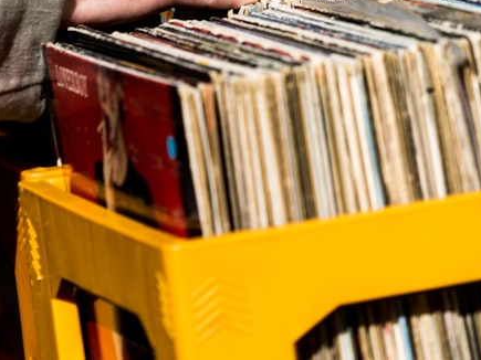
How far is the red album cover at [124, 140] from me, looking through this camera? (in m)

1.372 metres

